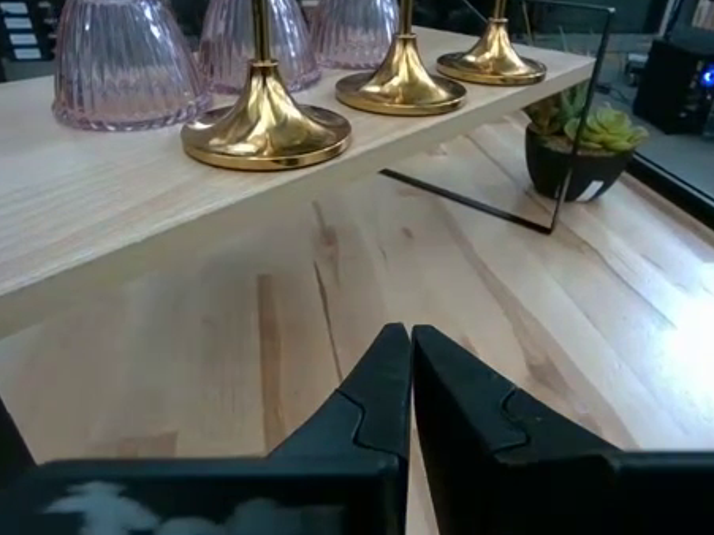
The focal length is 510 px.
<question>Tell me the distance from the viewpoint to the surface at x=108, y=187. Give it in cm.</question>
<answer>It's 17.1 cm away.</answer>
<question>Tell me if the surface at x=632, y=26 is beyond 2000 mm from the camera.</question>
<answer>yep</answer>
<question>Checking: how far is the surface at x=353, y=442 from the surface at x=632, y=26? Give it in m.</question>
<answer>Somewhere around 4.496 m.</answer>
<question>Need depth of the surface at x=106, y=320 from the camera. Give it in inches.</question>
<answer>Roughly 13.5 in from the viewpoint.</answer>
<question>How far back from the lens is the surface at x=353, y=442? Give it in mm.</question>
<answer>Roughly 61 mm.</answer>
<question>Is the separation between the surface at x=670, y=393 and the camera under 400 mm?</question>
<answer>yep</answer>
